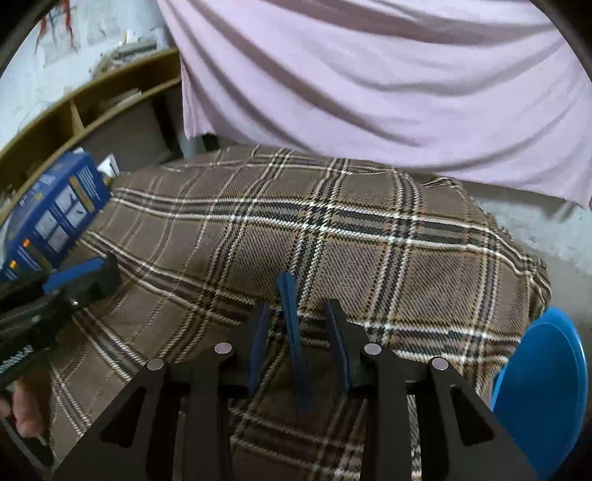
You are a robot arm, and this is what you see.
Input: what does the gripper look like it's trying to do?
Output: pick up a thin strip
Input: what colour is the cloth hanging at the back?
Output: it's a pale pinkish lilac.
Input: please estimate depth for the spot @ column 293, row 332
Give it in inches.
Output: About 4.3 inches
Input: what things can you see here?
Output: gripper fingers, a thin strip, checked fabric, a hanging cloth, a box, a round tub, a shelf, part of a hand
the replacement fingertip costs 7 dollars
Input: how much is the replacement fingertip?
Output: 7 dollars
